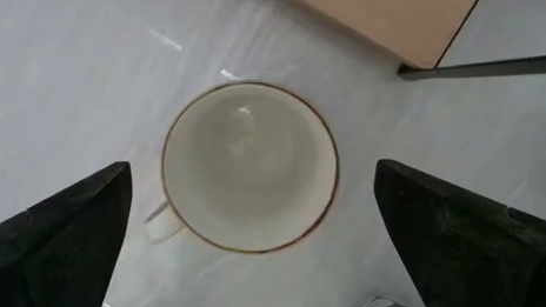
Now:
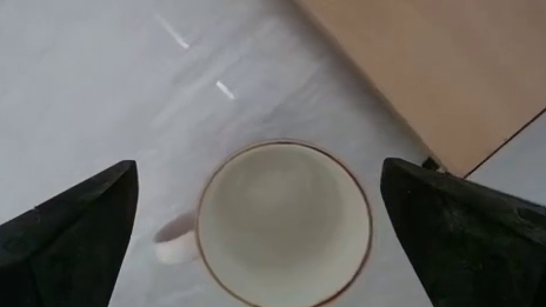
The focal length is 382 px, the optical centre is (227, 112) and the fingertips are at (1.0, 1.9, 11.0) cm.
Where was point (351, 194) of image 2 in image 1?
[318, 133]
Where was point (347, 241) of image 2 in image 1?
[319, 177]
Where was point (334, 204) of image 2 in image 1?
[306, 146]
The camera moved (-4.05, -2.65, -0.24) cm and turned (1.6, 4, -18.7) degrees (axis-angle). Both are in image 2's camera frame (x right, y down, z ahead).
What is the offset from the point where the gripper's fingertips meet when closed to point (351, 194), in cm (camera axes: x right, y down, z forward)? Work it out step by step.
Same point in image 1: (318, 133)
Lens distortion: small
With the camera's turn undone = (318, 133) rotated by (-1.6, -4, 18.7) degrees = (278, 167)
Parallax in x = 278 - 351 = -73 px
Pixels from centre = 278 - 227 = 51 px
Depth = (focal length · move right - pixels from centre · move ahead) / parallax = (382 · (-4.05) - 51 · (-0.24)) / (-73) = (-1547.1 - (-12.24)) / (-73) = -1534.86 / (-73) = 21.0 cm
Right of the camera = (x - centre x) · depth / focal length = (351 - 227) · 21.0 / 382 = 6.8 cm
Down from the camera = (y - centre y) · depth / focal length = (194 - 112) · 21.0 / 382 = 4.5 cm
From the fingertips = (right, down, depth) - fingertips = (6.8, 4.5, 21.0) - (1.0, 1.9, 11.0) = (5.8, 2.6, 10.0) cm
Would the fingertips close on that exact spot? no
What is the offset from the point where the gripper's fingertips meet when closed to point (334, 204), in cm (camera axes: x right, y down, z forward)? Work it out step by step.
Same point in image 1: (306, 146)
Lens distortion: small
With the camera's turn undone = (306, 146) rotated by (-1.6, -4, 18.7) degrees = (263, 175)
Parallax in x = 263 - 334 = -71 px
Pixels from centre = 263 - 227 = 36 px
Depth = (focal length · move right - pixels from centre · move ahead) / parallax = (382 · (-4.05) - 36 · (-0.24)) / (-71) = (-1547.1 - (-8.64)) / (-71) = -1538.46 / (-71) = 21.7 cm
Right of the camera = (x - centre x) · depth / focal length = (334 - 227) · 21.7 / 382 = 6.1 cm
Down from the camera = (y - centre y) · depth / focal length = (204 - 112) · 21.7 / 382 = 5.2 cm
From the fingertips = (right, down, depth) - fingertips = (6.1, 5.2, 21.7) - (1.0, 1.9, 11.0) = (5.1, 3.3, 10.7) cm
Would the fingertips close on that exact spot? no
